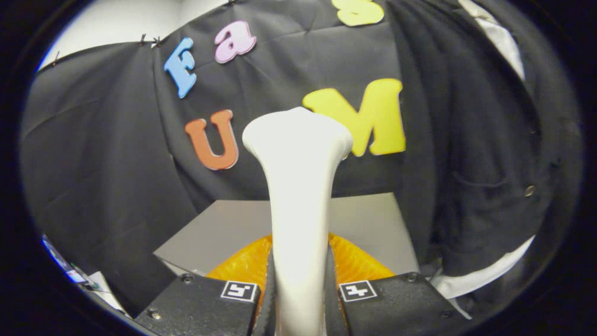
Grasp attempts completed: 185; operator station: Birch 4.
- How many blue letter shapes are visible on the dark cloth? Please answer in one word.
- One
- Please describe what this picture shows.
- A gripper is seen with a smooth white object with a flared top between its jaws, in front of a dark cloth decorated with colourful letter shapes.
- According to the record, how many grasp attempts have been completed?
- 185 grasp attempts
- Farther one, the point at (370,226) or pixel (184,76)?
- Pixel (184,76)
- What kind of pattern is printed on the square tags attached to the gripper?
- The tags bear a blocky black-and-white pattern.
